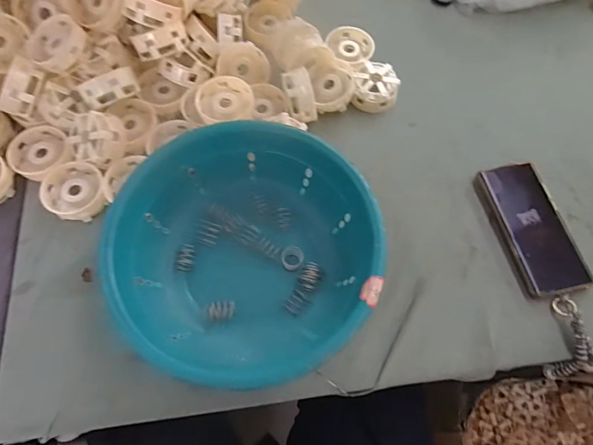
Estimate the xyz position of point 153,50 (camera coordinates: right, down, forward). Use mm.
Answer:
(-173, -208, 483)

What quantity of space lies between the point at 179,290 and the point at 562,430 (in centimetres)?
82.4

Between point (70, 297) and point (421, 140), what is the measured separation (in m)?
0.477

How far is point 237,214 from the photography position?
462 mm

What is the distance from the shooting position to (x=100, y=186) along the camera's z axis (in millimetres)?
454

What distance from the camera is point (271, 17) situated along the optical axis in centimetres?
59.2

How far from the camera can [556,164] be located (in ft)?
1.748

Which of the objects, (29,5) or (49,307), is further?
(29,5)

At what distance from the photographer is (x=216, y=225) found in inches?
18.17

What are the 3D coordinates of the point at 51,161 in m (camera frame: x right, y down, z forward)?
(-0.293, -0.072, 0.476)

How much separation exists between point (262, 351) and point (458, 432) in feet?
1.553

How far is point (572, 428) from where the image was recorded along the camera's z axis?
30.94 inches

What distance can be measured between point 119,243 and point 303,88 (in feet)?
0.916

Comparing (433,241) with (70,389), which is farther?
(433,241)

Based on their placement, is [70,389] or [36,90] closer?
[70,389]

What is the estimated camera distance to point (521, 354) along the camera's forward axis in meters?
0.442

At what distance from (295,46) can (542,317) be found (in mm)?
445

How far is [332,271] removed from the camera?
0.444m

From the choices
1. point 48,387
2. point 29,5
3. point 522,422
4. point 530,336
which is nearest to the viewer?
point 48,387

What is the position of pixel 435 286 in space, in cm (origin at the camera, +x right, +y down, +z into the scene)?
(16.0, 7.4, 45.9)

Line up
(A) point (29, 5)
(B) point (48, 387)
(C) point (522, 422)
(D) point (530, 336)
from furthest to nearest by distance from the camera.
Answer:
1. (C) point (522, 422)
2. (A) point (29, 5)
3. (D) point (530, 336)
4. (B) point (48, 387)

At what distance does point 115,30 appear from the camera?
19.69 inches

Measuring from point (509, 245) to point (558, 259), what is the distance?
56 millimetres
